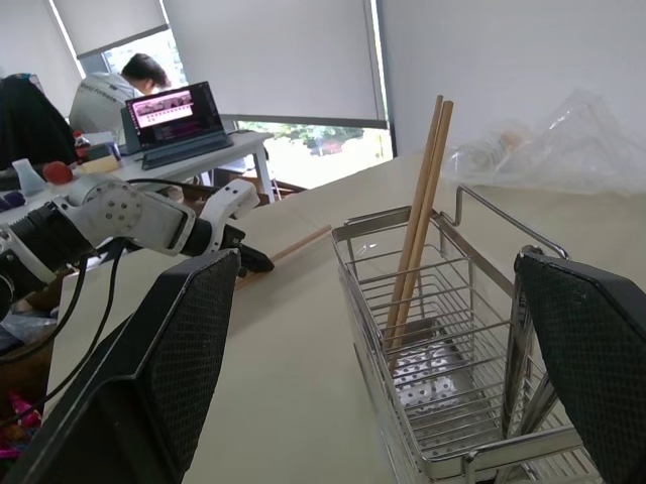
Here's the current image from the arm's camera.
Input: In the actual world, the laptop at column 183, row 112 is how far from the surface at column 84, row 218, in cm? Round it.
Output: 127
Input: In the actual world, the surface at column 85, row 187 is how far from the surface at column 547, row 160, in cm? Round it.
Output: 60
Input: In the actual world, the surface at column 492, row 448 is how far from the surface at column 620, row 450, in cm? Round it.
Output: 8
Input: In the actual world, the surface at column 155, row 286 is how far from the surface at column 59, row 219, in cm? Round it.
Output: 35
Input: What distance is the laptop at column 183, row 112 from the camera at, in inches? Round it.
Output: 59
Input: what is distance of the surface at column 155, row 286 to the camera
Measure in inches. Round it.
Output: 3
